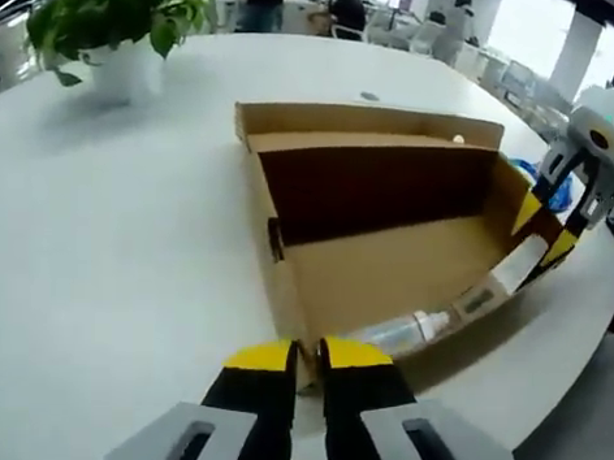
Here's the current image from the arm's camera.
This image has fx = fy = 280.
nearest pick (the spot at column 344, row 37, the spot at column 355, row 213):
The spot at column 355, row 213
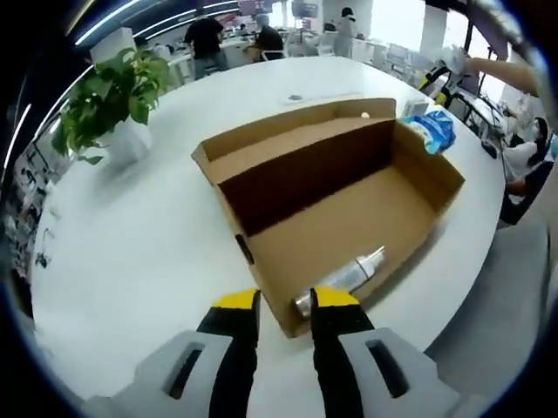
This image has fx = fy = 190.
nearest pick (the spot at column 248, row 204, the spot at column 232, row 92):
The spot at column 248, row 204
